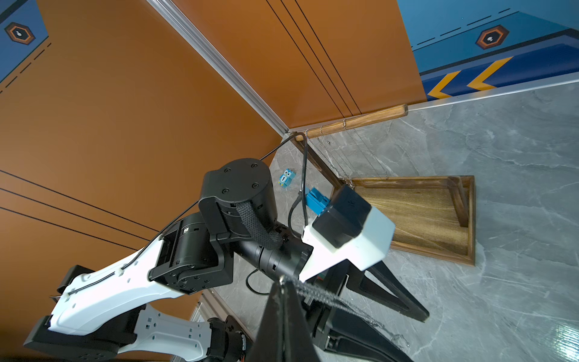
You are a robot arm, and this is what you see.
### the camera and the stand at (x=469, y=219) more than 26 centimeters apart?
yes

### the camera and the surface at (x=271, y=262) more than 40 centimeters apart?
no

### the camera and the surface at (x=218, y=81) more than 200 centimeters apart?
no

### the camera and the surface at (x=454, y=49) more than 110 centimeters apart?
no

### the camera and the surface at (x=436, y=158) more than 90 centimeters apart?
no

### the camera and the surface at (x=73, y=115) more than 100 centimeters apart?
no

